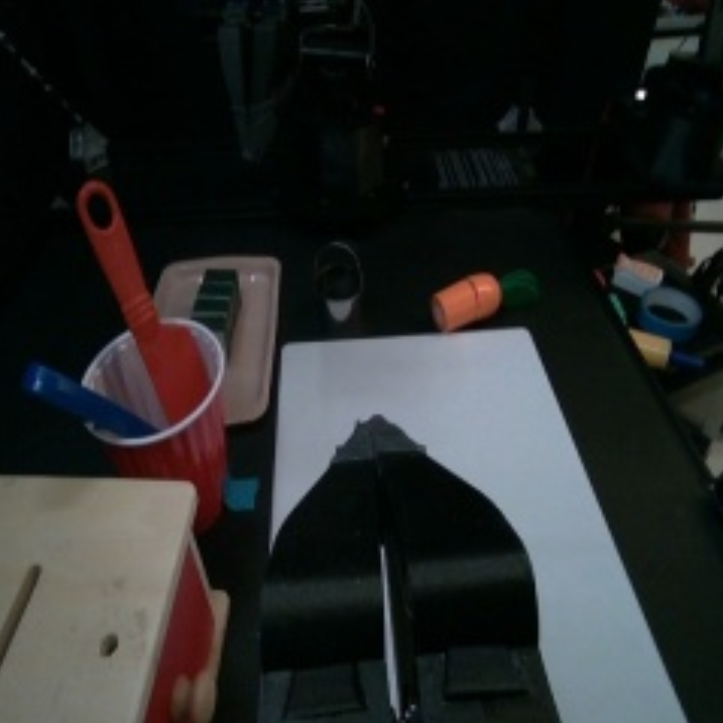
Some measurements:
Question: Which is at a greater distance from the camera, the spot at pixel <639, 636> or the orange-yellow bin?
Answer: I can't tell, because I don't see any orange-yellow bin.

Question: depth of the orange toy
Answer in cm.
Answer: 47.2cm

